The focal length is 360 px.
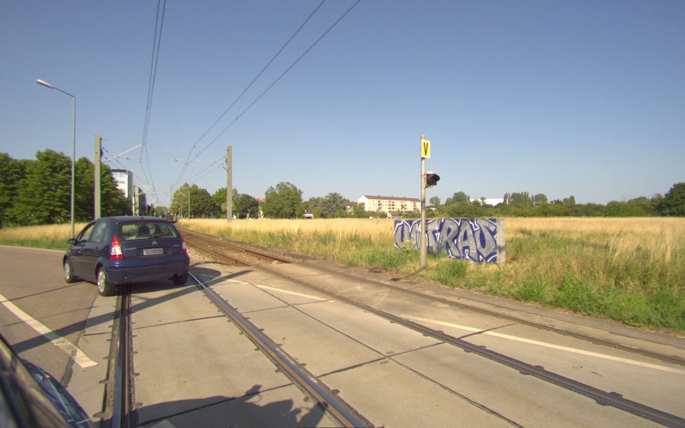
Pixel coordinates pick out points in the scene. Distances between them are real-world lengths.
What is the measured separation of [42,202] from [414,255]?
5400cm

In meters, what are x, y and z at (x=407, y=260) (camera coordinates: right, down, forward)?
(1.92, 1.25, 9.64)

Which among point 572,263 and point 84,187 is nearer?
point 572,263

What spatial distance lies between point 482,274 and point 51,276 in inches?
439

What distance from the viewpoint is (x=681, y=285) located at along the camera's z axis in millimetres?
5593

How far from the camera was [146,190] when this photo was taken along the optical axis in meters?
62.0

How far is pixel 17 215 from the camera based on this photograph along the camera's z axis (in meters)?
46.2

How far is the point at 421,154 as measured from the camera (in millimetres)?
8421

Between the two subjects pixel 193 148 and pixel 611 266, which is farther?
pixel 193 148

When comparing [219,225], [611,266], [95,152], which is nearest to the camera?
[611,266]

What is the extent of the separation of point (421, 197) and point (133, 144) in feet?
82.1

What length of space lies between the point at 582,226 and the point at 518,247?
848 cm

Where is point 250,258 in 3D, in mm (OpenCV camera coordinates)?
(-3695, 1901, 15164)

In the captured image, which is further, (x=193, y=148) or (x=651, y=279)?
(x=193, y=148)

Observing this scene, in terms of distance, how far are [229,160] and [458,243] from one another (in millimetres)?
23551

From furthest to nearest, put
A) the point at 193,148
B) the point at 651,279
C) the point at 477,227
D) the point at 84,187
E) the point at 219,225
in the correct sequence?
1. the point at 84,187
2. the point at 219,225
3. the point at 193,148
4. the point at 477,227
5. the point at 651,279

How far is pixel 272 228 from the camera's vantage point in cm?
1805

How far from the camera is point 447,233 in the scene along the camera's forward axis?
10355mm

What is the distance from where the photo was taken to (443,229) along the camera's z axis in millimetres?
10486

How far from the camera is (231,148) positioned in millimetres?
29616

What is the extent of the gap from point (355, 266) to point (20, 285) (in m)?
8.34

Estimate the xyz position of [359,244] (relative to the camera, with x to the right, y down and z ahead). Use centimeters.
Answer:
(80, 111, 1275)

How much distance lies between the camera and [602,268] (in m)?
6.59
